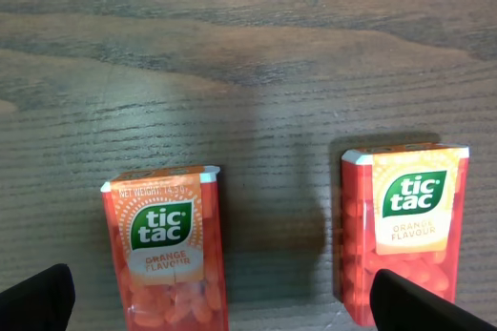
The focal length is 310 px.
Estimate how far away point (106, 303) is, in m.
0.122
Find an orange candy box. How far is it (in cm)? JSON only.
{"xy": [161, 200], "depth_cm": 10.1}
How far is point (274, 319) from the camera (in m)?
0.124
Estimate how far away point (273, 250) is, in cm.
12.0
